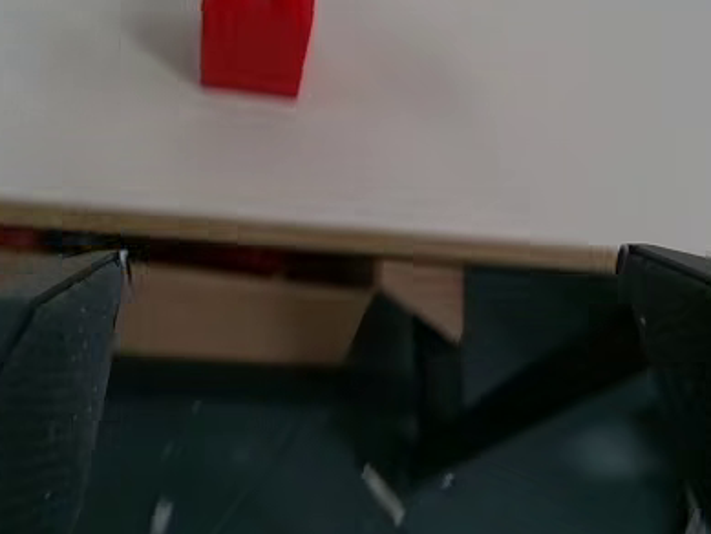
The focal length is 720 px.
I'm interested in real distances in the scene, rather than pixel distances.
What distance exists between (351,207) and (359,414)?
2.470 feet

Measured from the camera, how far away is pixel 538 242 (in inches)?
9.27

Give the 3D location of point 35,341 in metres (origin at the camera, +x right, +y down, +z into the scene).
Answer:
(-0.033, 0.007, 0.073)

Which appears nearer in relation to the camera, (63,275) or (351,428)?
(63,275)

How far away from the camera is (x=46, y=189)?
205mm

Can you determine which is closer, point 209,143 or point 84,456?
point 84,456

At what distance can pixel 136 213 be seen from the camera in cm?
21.0

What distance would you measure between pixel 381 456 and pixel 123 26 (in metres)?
0.772

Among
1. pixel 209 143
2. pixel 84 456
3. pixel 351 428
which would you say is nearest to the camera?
pixel 84 456

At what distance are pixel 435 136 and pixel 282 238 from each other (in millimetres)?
62

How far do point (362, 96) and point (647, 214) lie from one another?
10.4 centimetres

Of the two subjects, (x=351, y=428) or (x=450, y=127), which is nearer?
(x=450, y=127)

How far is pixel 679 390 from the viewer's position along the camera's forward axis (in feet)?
0.299

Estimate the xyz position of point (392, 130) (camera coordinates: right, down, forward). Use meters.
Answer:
(0.012, -0.045, 0.234)

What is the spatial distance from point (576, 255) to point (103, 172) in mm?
152

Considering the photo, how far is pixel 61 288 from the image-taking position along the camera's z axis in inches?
3.27

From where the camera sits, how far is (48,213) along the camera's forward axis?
0.677 ft

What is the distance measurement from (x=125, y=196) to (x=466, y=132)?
0.112 m

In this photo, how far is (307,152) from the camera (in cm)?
22.5

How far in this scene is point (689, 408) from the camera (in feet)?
0.287

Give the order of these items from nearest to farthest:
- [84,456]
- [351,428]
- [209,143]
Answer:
[84,456] → [209,143] → [351,428]

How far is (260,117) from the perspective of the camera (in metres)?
0.228

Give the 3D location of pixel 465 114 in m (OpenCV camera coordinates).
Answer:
(0.037, -0.052, 0.243)
